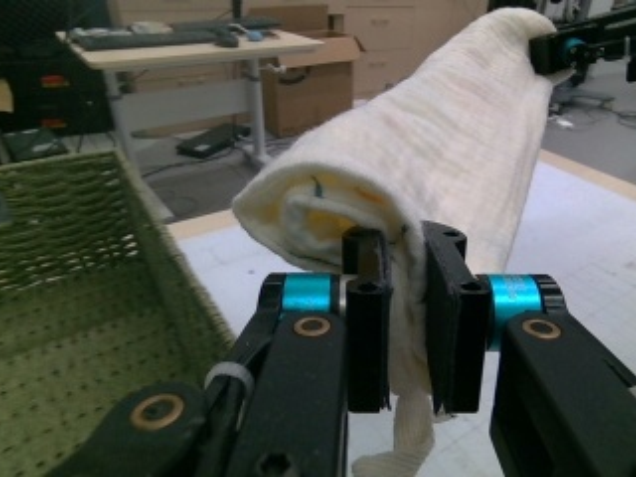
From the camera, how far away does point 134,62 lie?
132.5cm

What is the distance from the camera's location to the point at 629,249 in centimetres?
46.3

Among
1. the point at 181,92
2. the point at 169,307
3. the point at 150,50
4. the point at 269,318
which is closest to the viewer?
the point at 269,318

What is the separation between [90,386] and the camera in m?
0.322

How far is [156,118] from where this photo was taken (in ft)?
6.148

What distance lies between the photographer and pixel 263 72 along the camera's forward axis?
94.23 inches

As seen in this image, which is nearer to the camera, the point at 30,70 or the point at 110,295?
the point at 110,295

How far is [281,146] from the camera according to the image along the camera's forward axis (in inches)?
96.31

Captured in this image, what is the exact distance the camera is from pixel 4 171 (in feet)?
1.178

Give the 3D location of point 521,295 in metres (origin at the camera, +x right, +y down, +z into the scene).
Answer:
(0.038, 0.010, 0.076)

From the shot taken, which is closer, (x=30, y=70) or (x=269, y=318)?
(x=269, y=318)

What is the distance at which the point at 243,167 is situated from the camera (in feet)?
7.255

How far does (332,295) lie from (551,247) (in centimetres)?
47.0

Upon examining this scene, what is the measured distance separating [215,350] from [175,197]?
1832 millimetres

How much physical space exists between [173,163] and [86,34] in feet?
2.637

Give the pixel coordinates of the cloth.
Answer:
[434, 150]

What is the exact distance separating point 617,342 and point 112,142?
2.670 metres

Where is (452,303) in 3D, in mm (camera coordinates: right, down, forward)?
(24, 11, 74)
